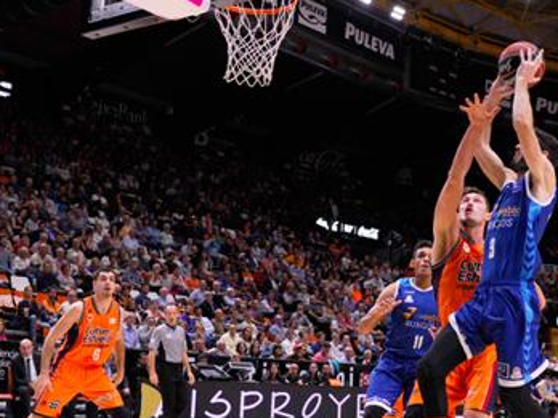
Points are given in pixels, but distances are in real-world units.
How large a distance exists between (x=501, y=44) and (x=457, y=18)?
6.01ft

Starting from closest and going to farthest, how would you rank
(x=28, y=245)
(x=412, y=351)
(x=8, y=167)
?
(x=412, y=351)
(x=28, y=245)
(x=8, y=167)

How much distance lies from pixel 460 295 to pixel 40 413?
3966mm

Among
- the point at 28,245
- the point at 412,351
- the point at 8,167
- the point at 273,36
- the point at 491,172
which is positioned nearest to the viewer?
the point at 491,172

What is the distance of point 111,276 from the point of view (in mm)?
8641

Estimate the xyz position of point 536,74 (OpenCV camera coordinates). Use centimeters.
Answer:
(135, -71, 516)

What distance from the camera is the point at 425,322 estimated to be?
7899 millimetres

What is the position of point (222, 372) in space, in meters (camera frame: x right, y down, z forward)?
(-0.97, 2.80, 17.31)

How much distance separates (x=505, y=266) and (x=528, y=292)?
181 millimetres

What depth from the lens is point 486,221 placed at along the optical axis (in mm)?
6022

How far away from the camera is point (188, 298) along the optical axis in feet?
64.7

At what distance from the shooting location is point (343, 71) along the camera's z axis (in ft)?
87.4

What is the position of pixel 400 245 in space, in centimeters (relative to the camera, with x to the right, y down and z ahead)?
(399, 122, 3284)

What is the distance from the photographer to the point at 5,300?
16974 mm

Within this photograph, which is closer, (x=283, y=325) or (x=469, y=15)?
(x=283, y=325)

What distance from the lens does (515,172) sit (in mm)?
5813

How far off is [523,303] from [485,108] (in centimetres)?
112

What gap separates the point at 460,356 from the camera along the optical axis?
517cm

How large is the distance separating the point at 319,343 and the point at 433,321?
1296 centimetres

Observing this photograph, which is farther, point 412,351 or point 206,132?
point 206,132

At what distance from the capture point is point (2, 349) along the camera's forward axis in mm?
15228

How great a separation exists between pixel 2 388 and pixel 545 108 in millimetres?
21229
